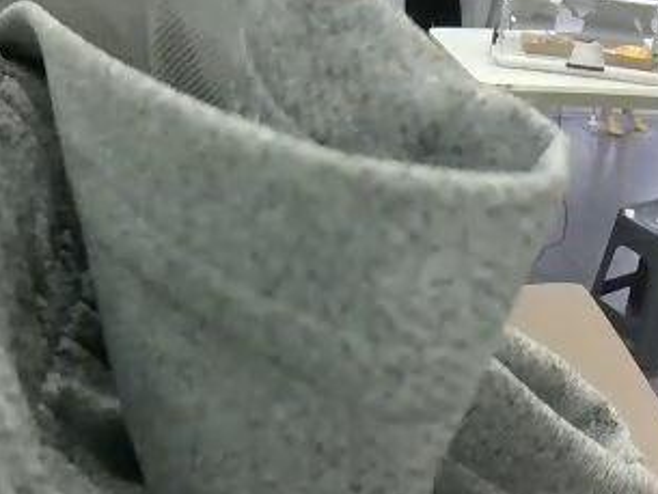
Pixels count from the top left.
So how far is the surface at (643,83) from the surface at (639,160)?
2.01 metres.

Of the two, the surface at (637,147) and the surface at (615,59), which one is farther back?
The surface at (637,147).

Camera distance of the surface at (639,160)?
3.63 metres.

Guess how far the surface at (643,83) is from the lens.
1.77 metres.

